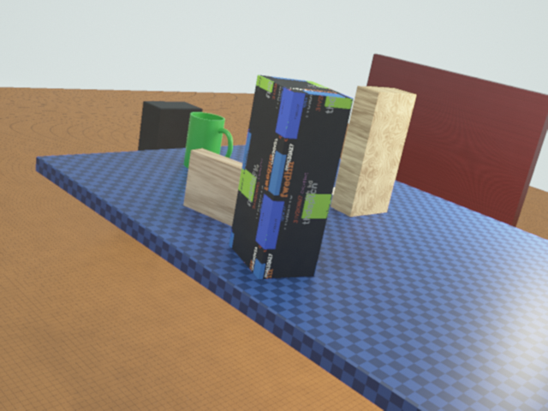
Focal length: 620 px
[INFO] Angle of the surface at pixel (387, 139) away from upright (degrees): 0
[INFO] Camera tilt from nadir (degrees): 71
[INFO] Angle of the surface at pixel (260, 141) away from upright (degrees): 0
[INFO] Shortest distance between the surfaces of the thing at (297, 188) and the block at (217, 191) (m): 0.067
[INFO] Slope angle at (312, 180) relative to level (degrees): 90
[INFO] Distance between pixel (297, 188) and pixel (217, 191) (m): 0.229
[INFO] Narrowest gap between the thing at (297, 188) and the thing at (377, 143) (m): 0.228
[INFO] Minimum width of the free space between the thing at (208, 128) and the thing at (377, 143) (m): 0.217
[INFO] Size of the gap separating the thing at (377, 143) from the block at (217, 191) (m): 0.225
